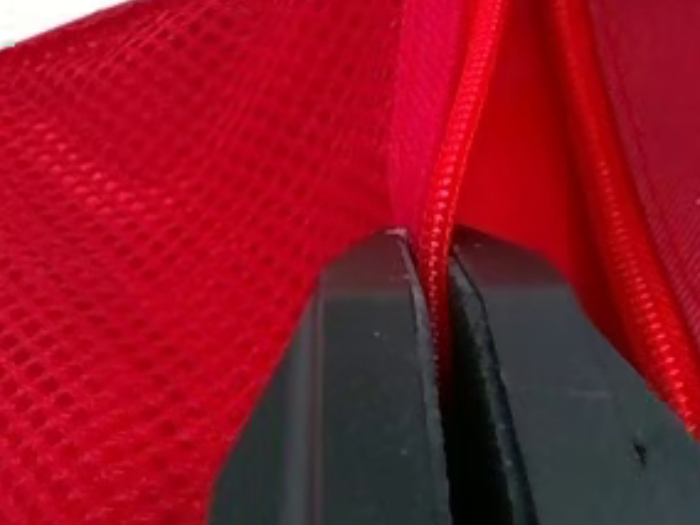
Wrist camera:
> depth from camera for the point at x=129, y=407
Around 4.8 inches.
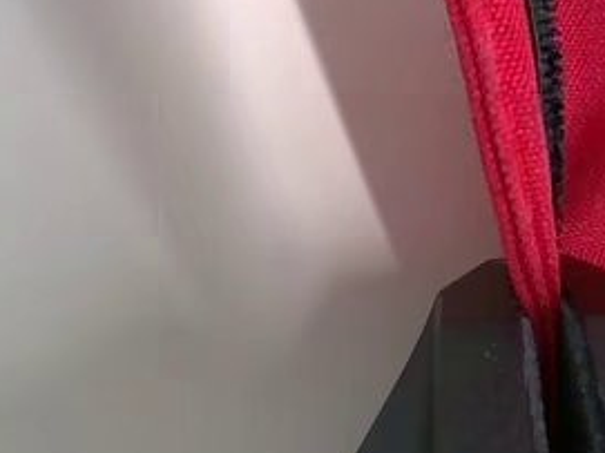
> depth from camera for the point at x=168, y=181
Around 3.6 inches.
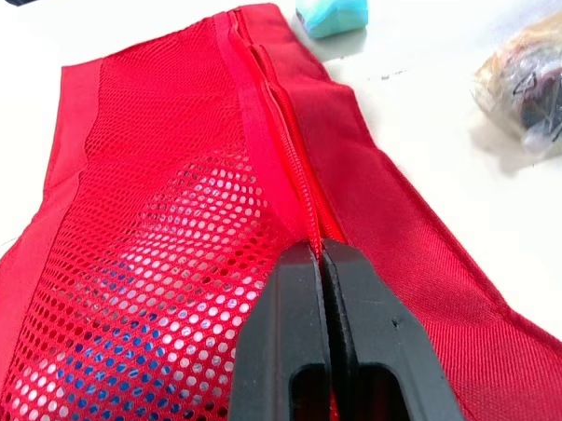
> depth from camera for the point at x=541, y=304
Around 4.1 inches.
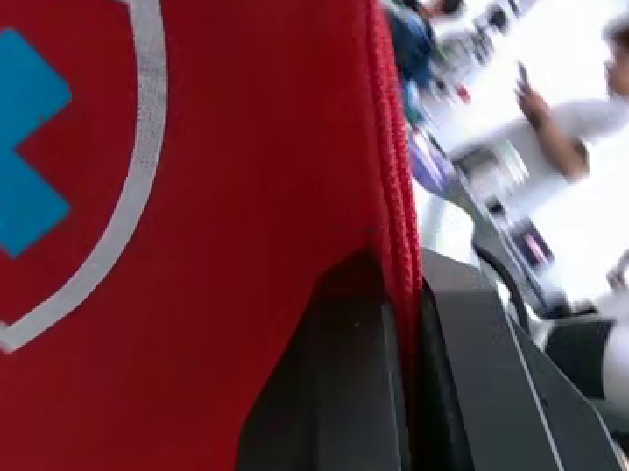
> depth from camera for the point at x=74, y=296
Around 5.0 inches.
